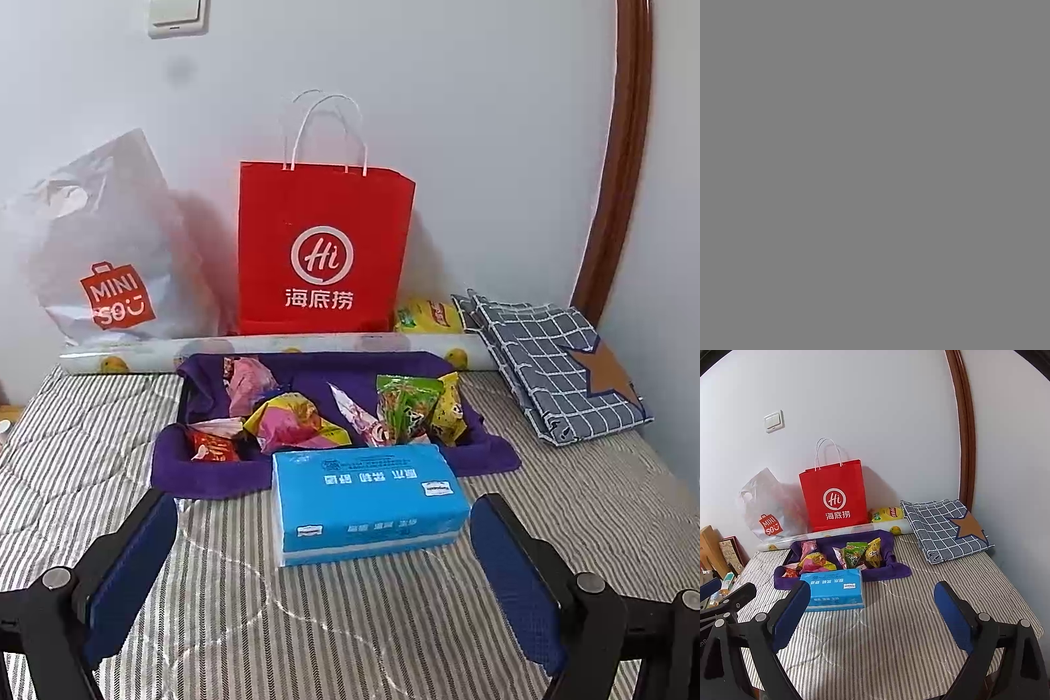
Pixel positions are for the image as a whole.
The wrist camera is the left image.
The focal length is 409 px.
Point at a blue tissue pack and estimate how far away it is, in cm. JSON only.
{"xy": [369, 505], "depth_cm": 30.3}
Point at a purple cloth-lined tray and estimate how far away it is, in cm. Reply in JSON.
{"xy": [211, 478], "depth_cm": 35.3}
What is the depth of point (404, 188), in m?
0.481
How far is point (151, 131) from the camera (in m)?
0.478
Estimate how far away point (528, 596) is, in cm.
7.2
